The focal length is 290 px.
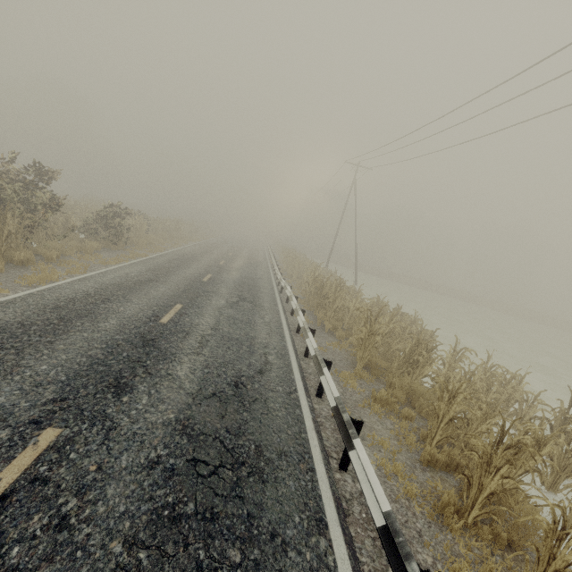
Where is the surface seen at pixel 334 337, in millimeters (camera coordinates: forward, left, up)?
(11172, -1903, -2007)

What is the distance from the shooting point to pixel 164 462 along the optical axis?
11.8 feet

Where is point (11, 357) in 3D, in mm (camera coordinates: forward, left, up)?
(4781, 4594, -1188)

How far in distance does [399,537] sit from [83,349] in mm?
5836

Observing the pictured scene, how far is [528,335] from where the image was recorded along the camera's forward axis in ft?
103

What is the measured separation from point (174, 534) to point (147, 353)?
3712 mm

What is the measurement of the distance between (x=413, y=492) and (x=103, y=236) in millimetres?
18341

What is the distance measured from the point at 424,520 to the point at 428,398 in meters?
3.44

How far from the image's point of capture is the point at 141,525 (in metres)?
2.85

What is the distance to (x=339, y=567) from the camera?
120 inches

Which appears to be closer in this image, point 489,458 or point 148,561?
point 148,561

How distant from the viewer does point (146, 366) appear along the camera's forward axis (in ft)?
18.0

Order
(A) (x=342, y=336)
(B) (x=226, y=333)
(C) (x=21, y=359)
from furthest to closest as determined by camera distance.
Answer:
(A) (x=342, y=336), (B) (x=226, y=333), (C) (x=21, y=359)

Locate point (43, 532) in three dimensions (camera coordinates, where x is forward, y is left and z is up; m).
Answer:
(2.58, 2.19, -2.22)

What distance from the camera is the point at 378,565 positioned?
3324 millimetres

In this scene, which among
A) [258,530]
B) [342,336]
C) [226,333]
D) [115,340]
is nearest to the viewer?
[258,530]

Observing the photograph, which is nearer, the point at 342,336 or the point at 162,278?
the point at 342,336

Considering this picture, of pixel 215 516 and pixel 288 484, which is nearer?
pixel 215 516

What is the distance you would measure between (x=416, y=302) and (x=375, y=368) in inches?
1128

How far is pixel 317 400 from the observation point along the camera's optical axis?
637 cm
